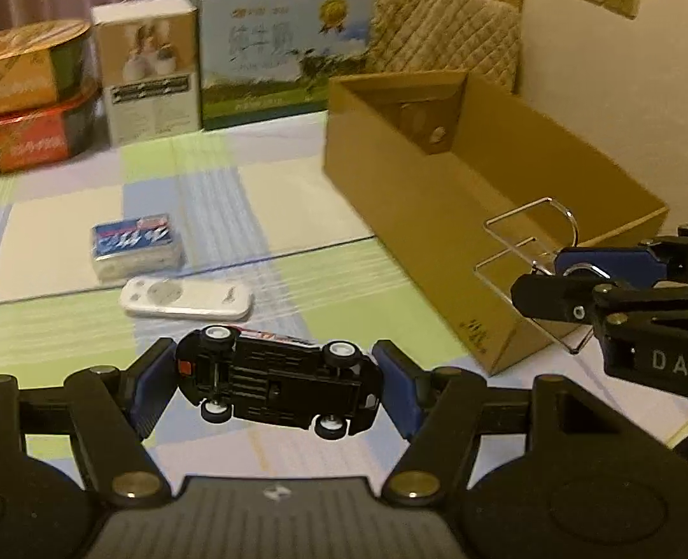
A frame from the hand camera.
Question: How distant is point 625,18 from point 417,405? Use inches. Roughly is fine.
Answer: 38 inches

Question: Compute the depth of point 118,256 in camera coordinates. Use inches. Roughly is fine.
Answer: 16 inches

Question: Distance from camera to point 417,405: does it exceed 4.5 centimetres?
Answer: yes

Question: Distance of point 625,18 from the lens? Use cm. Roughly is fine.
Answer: 71 centimetres

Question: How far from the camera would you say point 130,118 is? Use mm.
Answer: 559 millimetres

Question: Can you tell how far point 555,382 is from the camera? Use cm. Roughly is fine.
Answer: 9 centimetres

